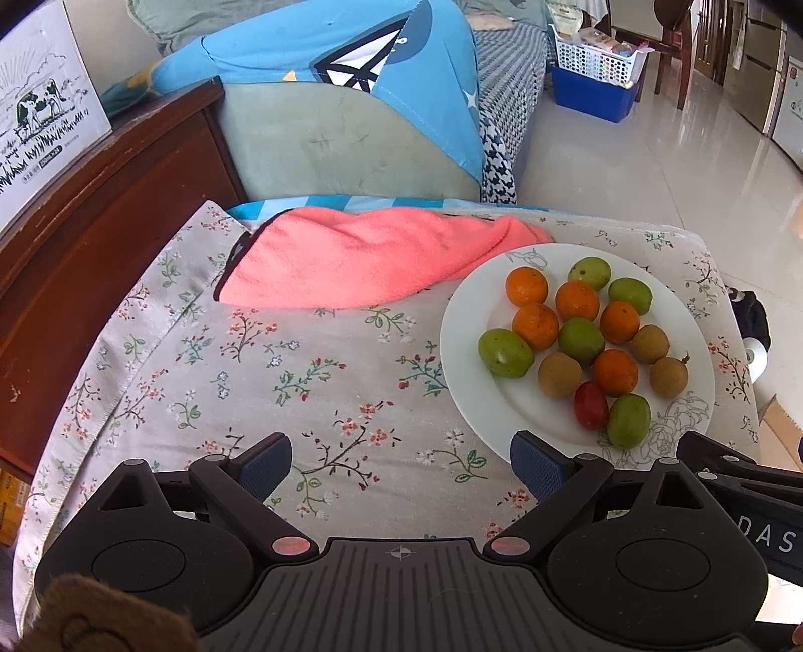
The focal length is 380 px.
Operator: How far should the jaws open to grab the green fruit at (506, 354) in centimeters?
Robot: 3.6
Operator: Of the pink towel and the blue bin, which one is farther from the camera?
Robot: blue bin
Operator: Which is farther away in this picture, the white plate or the floral cloth?
Robot: floral cloth
Operator: Depth estimate for the green fruit at (506, 354), please. (Unit: centimeters)
Robot: 22.0
Operator: Kindly provide the distance between the green fruit at (506, 354) and the pink towel at (313, 257). (Unit: centimeters)
Robot: 17.8
